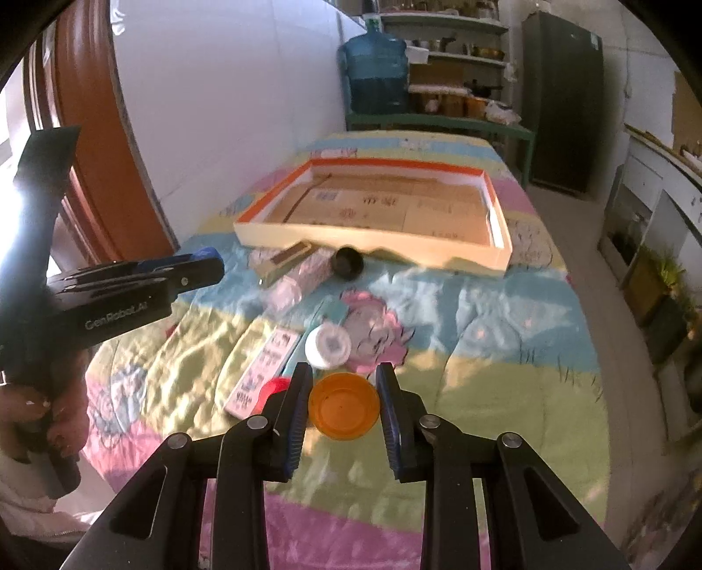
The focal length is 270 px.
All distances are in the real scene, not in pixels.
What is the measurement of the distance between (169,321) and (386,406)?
0.245 meters

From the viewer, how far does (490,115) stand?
807mm

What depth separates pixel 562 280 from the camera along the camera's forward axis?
0.218 meters

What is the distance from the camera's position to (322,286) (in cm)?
24.5

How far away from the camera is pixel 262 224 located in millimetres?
275

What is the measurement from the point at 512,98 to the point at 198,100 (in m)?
2.148

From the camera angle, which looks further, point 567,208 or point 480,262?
point 567,208

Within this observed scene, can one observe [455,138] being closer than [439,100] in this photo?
Yes

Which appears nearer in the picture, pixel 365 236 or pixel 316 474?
pixel 316 474

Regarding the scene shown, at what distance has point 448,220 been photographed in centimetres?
29.7

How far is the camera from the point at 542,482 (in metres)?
0.044

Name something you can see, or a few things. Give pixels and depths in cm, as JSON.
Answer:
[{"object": "orange cap", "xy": [344, 411], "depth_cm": 9.9}, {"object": "Hello Kitty box", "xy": [263, 372], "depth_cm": 17.8}, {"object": "black lid", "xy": [346, 262], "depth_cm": 24.1}, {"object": "white-capped bottle", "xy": [329, 344], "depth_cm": 17.9}]

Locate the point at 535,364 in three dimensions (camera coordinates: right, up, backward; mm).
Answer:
(144, -48, -164)

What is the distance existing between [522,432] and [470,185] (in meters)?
0.364

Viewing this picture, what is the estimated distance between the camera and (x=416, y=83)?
865mm

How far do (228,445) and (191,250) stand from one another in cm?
33.7

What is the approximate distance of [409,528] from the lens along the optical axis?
4.19 inches

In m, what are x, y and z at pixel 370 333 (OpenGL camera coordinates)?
(0.018, -0.025, -0.203)
